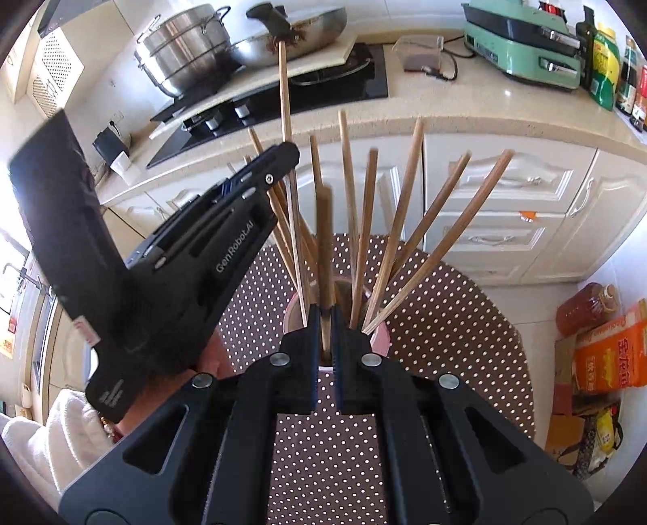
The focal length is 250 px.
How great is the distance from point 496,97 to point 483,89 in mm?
35

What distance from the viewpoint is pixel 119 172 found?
0.81 metres

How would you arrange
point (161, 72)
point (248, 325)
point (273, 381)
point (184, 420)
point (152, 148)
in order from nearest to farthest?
point (184, 420) → point (273, 381) → point (248, 325) → point (161, 72) → point (152, 148)

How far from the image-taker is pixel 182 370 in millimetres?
71

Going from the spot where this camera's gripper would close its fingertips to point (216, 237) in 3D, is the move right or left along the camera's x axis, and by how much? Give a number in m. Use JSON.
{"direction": "left", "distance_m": 0.041}

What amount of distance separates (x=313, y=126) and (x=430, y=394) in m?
0.43

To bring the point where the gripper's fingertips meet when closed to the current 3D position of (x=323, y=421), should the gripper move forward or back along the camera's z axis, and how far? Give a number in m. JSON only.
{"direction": "forward", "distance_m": 0.111}

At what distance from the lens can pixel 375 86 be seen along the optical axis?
1.349 ft

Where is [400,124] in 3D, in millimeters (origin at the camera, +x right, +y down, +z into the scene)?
(121, -199, 353)

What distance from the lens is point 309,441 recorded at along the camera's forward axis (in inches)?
9.05

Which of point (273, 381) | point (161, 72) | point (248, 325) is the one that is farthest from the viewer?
point (161, 72)

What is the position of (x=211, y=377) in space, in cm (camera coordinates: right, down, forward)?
(-3.7, 4.2, 6.6)

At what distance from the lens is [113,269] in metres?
0.06

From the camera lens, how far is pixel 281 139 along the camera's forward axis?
0.42 m

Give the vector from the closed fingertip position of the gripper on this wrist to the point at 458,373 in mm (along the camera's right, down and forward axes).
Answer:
(147, 102, 93)

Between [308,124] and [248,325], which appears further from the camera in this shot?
[308,124]

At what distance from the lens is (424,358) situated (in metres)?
0.25

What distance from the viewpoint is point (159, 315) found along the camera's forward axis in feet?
0.21

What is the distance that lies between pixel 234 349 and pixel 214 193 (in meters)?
0.27

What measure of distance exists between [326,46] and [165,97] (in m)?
0.99

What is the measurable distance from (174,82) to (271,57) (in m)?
0.33

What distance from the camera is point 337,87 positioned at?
456mm

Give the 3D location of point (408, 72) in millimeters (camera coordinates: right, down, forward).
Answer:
(182, -388, 426)

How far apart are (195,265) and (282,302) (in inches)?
10.75

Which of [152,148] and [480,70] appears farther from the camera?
[152,148]

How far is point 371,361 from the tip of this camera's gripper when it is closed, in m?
0.05

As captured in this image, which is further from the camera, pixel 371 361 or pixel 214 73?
pixel 214 73
